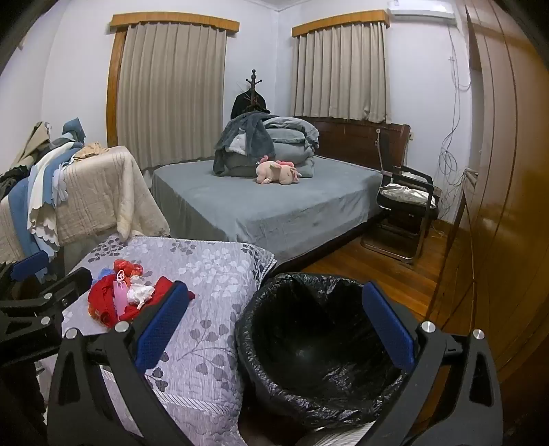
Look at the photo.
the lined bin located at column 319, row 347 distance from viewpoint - 1.5 ft
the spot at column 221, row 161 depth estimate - 5.4 ft
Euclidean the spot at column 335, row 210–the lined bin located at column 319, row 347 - 3.3 ft
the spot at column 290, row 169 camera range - 4.5 ft
